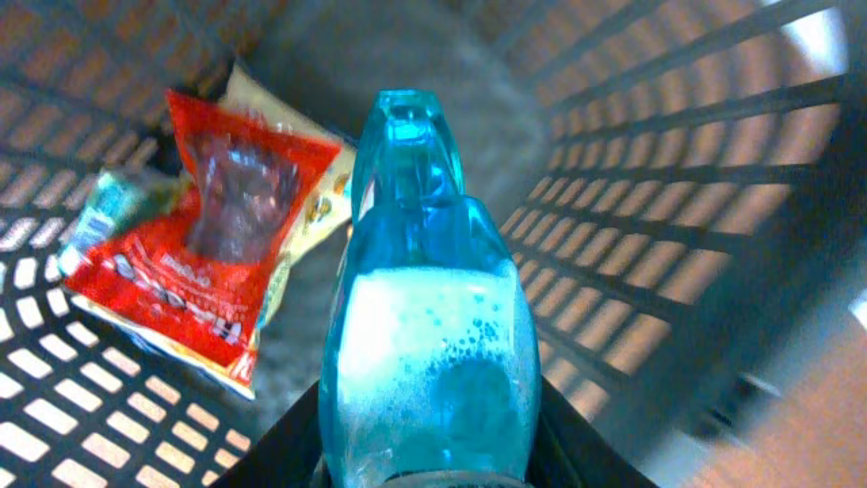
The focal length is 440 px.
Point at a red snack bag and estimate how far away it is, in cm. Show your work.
Pixel: (172, 278)
Edge pixels: (156, 347), (237, 117)
Span in pixels = sqrt((237 - 156)^2 + (347 - 117)^2) = 244 px
True span: about 14.9 cm
Distance = focal length * true span / span in pixels = 440 * 14.9 / 244 = 26.9 cm
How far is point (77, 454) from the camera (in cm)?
24.2
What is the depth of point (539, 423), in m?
0.076
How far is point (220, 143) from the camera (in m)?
0.264
